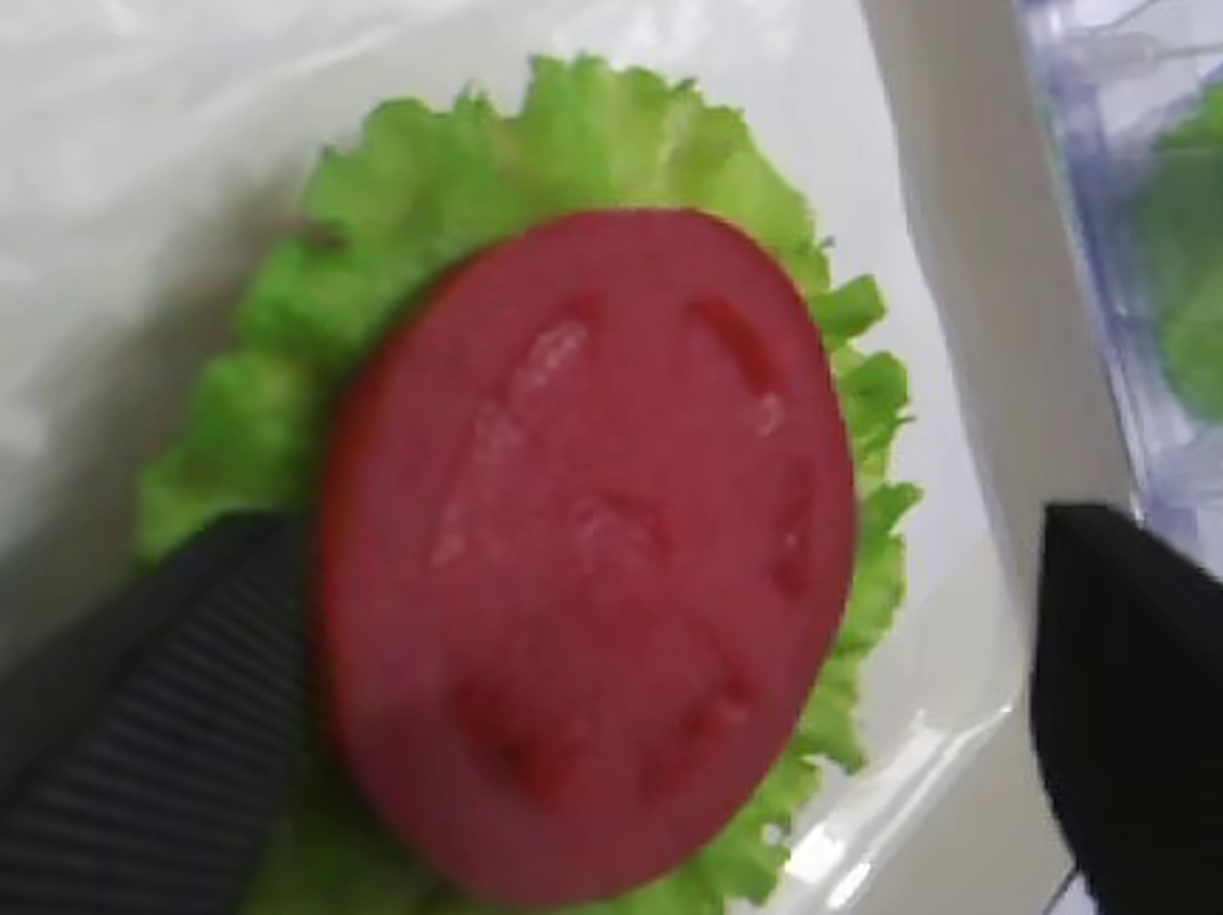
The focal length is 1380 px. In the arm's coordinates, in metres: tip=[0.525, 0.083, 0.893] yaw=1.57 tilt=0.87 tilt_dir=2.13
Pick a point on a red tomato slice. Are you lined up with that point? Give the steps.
Red tomato slice: at (588, 484)
Spot straight below the gripper: (442, 564)
Error right in the picture ≈ 0.021 m
Error up in the picture ≈ 0.006 m
Picture right, in the arm's axes = (cos(yaw), sin(yaw)) = (cos(1.57), sin(1.57)) = (0.001, 1.000)
Picture up, in the arm's axes = (-sin(yaw), cos(yaw)) = (-1.000, 0.001)
Move = error right * picture right + error up * picture up = 0.021 * (0.001, 1.000) + 0.006 * (-1.000, 0.001) = (-0.006, 0.021) m
Target = tip + move = (0.525, 0.083) + (-0.006, 0.021) = (0.519, 0.104) m
Distance to move = sqrt((-0.006)^2 + 0.021^2) = 0.022 m
Lined up (within 0.02 m)? 0.022 >= 0.02, so no
